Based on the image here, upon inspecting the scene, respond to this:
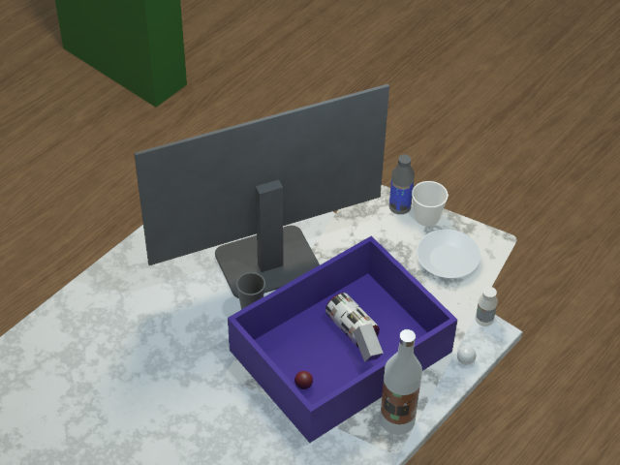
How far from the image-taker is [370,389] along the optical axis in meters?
2.680

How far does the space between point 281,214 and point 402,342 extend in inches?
19.79

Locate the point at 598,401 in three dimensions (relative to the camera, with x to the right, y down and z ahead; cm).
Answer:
(88.5, 51.9, 386.3)

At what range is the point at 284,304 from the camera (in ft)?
9.238

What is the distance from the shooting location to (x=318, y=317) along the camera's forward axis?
2.876 m

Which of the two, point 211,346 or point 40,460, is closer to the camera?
point 40,460

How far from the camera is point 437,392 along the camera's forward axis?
2748mm

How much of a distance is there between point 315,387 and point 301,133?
556 mm

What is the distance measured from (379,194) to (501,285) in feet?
4.327

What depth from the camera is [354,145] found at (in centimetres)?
279.8

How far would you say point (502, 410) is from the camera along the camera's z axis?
383.7 centimetres

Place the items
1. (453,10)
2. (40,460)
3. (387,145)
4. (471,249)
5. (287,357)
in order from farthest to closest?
(453,10)
(387,145)
(471,249)
(287,357)
(40,460)

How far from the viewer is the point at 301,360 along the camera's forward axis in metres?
2.795

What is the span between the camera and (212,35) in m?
4.980

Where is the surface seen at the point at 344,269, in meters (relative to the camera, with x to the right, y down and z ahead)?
(0.079, 0.086, 2.884)

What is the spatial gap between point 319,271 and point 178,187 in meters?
0.381

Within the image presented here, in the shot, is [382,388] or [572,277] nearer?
[382,388]
